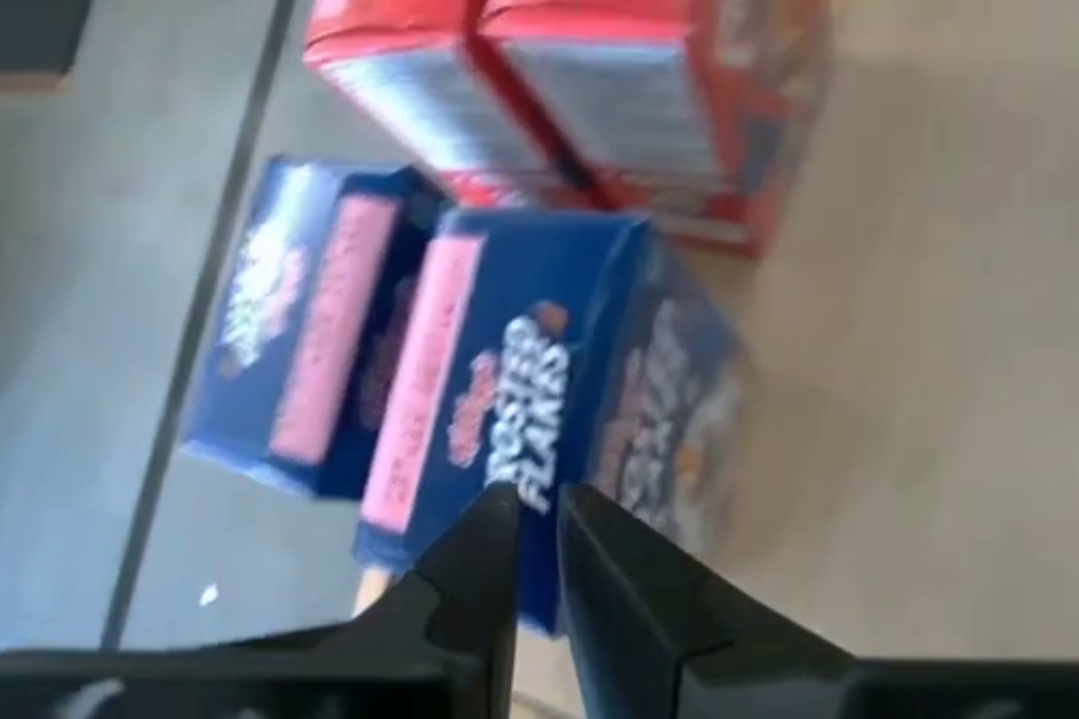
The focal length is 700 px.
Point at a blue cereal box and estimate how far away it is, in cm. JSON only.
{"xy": [296, 363], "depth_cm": 14.1}
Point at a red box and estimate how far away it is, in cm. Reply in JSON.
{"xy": [402, 55], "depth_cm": 15.2}
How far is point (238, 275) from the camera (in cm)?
15.3
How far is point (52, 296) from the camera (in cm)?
206.3
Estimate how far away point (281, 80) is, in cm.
173.2
